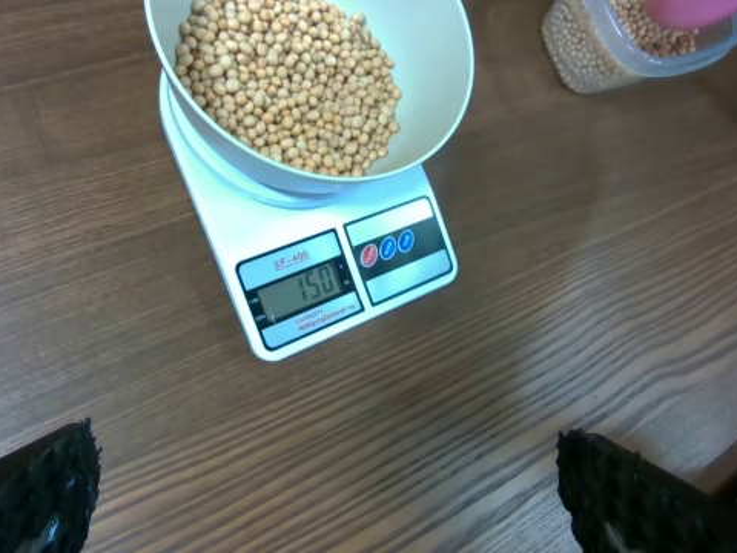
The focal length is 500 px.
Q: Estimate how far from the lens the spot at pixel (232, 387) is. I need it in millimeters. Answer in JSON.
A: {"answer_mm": 291}
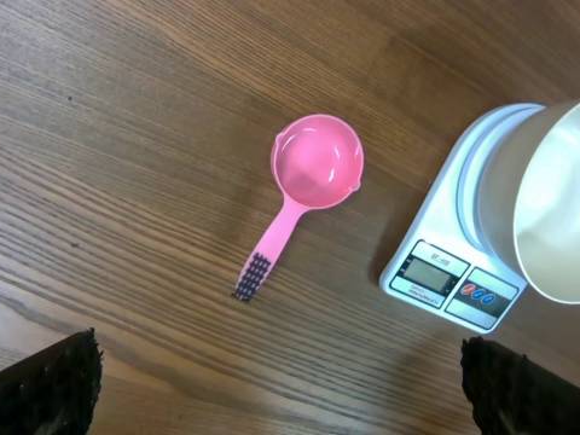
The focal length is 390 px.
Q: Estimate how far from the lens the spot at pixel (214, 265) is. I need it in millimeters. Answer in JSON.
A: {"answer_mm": 338}
